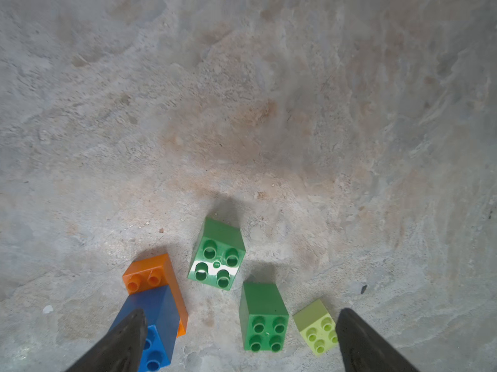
**Question:** If the photo were rotated 180 degrees, would the lime brick at <313, 320> be to the left or right of the orange brick at <149, 274>?
**Answer:** left

**Question:** Which would be the incorrect pick if the instruction was 'take the one on the left in this view', the orange brick at <149, 274> or the green brick at <264, 314>?
**Answer:** the green brick

